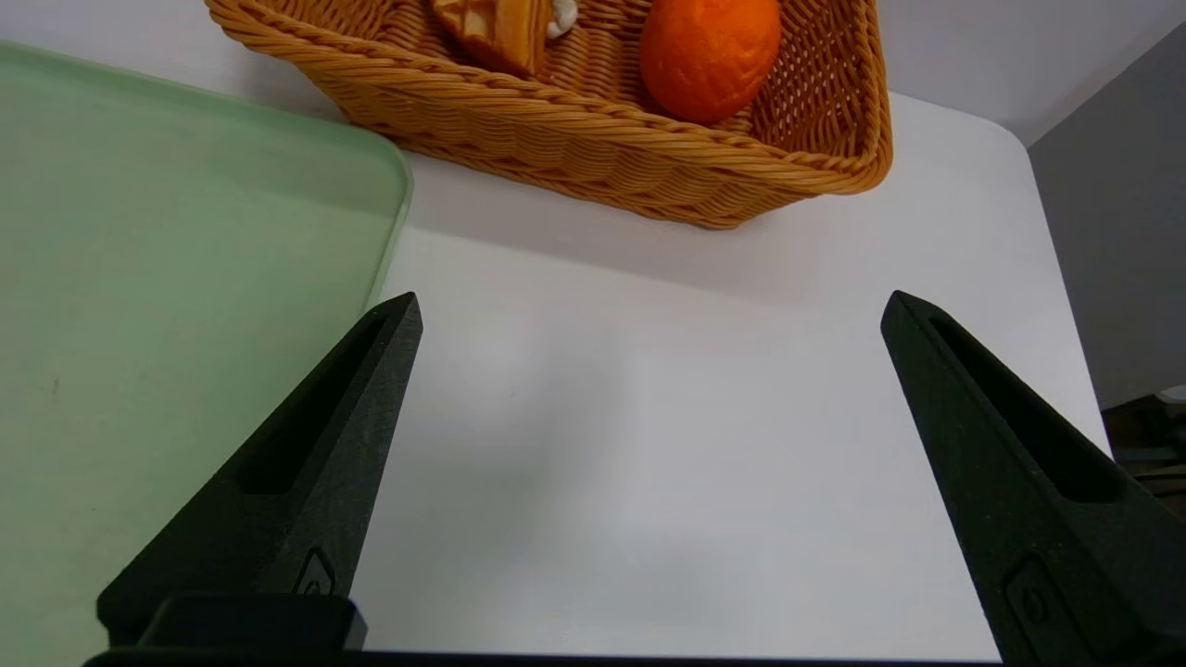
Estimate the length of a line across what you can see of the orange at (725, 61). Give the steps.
Actual size ~ 7.0 cm
Opposite edges: (640, 61), (774, 61)
Apparent size = 774 - 640 = 134 px
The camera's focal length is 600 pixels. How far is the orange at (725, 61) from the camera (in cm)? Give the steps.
Depth = focal length * actual size / apparent size = 600 * 7.0 / 134 = 31.3 cm
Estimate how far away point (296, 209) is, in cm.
28.7
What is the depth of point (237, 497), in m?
0.07
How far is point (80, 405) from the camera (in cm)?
23.1
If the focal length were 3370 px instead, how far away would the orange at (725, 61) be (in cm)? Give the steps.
Depth = focal length * actual size / apparent size = 3370 * 7.0 / 134 = 176.0 cm
